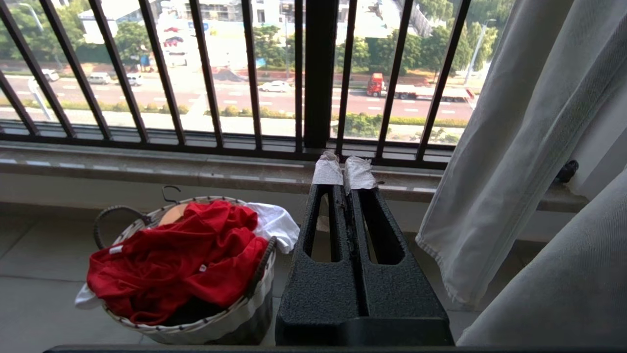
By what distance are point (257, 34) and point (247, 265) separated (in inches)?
25.25

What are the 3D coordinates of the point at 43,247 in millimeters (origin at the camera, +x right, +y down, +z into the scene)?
(-989, 262, 1164)

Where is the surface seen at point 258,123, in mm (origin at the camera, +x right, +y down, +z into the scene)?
(-177, -172, 1037)

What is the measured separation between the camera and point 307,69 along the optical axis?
884 millimetres

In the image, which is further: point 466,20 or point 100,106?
point 100,106

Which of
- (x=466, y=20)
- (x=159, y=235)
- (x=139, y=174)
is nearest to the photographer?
(x=159, y=235)

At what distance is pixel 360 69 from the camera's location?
0.890 metres

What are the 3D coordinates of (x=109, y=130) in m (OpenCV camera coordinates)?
(-0.695, -0.156, 1.086)

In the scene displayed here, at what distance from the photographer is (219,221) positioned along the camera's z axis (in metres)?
0.539

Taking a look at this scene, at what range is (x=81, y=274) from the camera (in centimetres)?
108.3

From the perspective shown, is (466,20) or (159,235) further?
(466,20)

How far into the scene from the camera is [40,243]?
3.853 ft

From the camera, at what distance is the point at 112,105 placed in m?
1.071

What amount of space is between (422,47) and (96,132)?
3.642 ft

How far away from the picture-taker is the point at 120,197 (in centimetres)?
116.9

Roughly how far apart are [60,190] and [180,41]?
0.778 meters

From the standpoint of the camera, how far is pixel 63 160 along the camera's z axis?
1.110 metres

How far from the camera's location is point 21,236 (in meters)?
1.200

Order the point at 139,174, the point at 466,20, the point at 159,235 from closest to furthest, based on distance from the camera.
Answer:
the point at 159,235 < the point at 466,20 < the point at 139,174

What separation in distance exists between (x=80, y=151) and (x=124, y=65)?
0.403 meters

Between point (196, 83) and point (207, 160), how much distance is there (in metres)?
0.259

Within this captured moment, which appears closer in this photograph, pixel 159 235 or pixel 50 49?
pixel 159 235

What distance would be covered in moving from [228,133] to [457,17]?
77.0 cm
